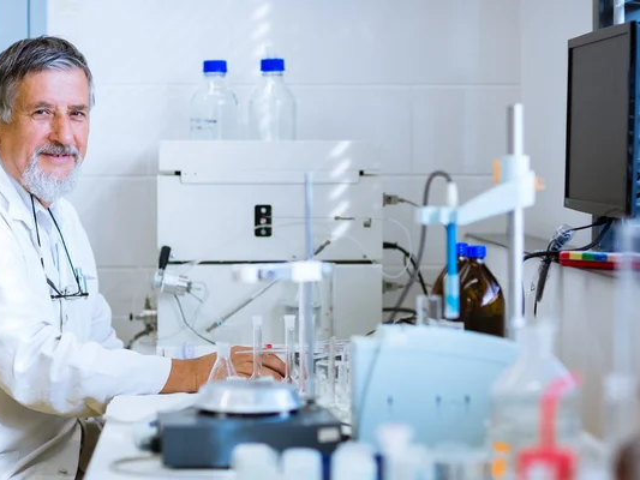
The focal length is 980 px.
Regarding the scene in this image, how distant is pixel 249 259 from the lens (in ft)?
7.70

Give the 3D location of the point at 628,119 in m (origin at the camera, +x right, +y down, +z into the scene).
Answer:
(0.51, -0.20, 1.61)

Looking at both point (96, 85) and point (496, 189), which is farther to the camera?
point (96, 85)

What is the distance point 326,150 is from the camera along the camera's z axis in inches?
92.7

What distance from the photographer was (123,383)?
5.78 ft

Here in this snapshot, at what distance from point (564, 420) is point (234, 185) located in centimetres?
143

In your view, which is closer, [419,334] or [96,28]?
[419,334]

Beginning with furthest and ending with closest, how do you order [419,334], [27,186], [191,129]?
[191,129]
[27,186]
[419,334]

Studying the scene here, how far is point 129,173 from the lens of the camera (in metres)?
2.73

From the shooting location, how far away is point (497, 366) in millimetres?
1219

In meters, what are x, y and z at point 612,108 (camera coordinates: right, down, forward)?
(0.50, -0.23, 1.70)

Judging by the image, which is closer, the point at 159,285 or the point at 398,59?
the point at 159,285

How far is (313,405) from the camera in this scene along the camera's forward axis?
1.30 meters

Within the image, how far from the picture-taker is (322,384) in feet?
5.45

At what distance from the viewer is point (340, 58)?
277 centimetres

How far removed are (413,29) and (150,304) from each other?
3.49ft

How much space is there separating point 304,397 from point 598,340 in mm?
594

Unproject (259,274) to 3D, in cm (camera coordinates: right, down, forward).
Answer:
(-8, 5, 132)

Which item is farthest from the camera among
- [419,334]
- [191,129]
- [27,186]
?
[191,129]

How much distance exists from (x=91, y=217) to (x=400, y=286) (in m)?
0.88

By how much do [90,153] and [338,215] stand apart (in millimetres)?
798

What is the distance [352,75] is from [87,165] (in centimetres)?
78

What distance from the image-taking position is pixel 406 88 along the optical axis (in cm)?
278
